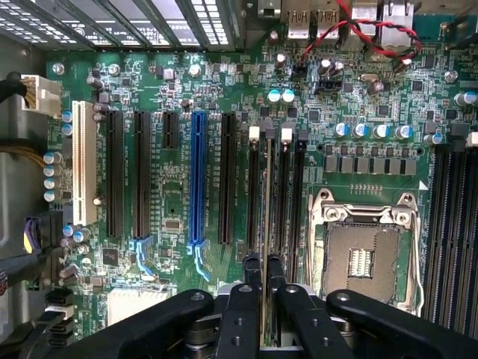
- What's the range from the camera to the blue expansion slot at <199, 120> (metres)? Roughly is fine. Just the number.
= 0.20
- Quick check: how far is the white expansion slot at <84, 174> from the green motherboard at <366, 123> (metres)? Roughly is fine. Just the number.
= 0.19
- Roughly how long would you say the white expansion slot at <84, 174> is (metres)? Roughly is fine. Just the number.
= 0.08
